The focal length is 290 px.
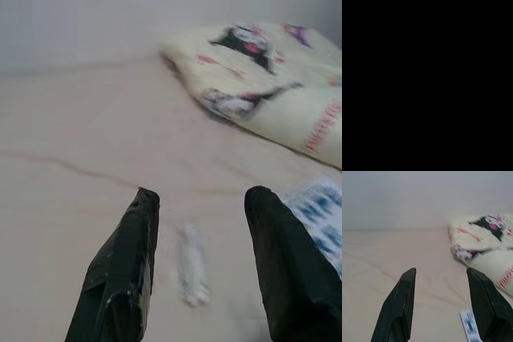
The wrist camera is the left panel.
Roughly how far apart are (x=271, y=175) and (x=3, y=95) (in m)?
0.759

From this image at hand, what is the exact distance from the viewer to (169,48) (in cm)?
94.7

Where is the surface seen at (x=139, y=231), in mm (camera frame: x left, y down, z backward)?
(8, 16, -77)

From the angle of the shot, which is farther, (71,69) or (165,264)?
(71,69)

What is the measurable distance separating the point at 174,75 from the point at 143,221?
0.916 m

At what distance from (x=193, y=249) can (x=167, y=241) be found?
5.0 cm

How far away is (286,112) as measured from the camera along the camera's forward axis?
2.259ft

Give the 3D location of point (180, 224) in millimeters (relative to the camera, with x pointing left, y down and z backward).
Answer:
(-18, 100, -544)

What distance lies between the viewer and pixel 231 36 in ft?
3.155

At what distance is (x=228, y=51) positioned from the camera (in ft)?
3.004

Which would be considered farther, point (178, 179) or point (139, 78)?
point (139, 78)

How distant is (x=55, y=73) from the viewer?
90.5 centimetres

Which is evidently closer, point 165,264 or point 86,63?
point 165,264

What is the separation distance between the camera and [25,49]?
86.2cm

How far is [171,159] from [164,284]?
0.971 feet

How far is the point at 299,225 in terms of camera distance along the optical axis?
0.078m

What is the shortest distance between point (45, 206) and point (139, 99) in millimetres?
421

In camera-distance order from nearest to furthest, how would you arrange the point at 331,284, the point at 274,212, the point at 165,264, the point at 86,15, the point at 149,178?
the point at 331,284 < the point at 274,212 < the point at 165,264 < the point at 149,178 < the point at 86,15

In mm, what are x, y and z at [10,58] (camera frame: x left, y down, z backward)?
(483, -341, -867)

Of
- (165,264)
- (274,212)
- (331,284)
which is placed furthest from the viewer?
(165,264)

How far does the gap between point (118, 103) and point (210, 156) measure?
316mm

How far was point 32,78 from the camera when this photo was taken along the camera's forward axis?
0.882 m

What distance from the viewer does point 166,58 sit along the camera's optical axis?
3.315 ft
